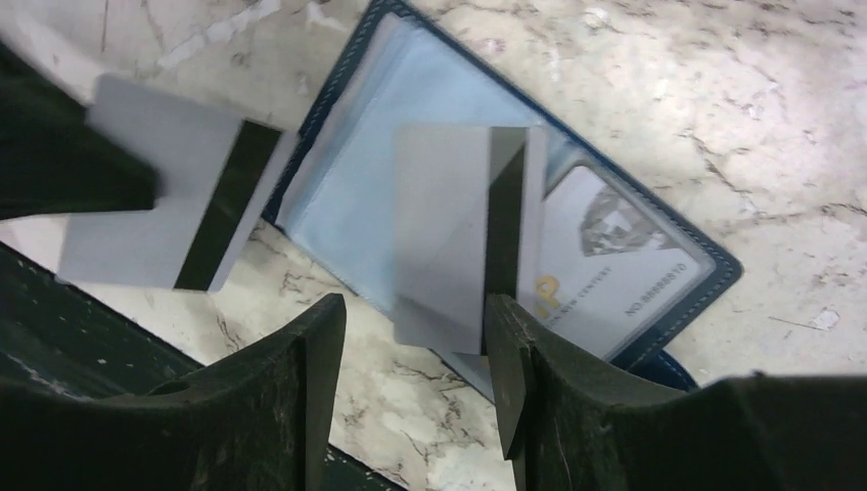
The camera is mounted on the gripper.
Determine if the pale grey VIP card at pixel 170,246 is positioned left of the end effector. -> Yes
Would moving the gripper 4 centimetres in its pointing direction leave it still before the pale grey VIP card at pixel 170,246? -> No
